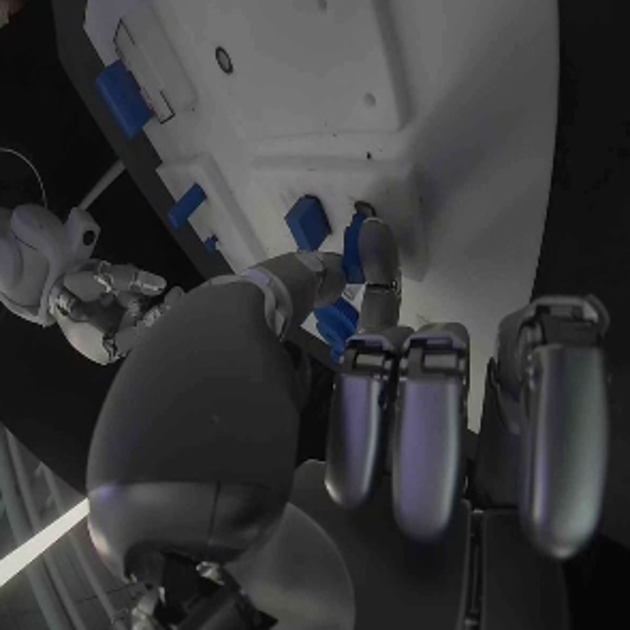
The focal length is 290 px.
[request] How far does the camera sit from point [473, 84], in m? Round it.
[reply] about 0.07 m
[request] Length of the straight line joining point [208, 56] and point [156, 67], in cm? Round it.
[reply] about 5 cm
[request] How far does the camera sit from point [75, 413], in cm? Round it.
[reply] about 109 cm
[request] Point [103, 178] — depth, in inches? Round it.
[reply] about 41 in
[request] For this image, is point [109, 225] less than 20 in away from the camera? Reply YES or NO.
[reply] NO
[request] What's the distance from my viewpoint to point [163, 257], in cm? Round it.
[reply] about 123 cm
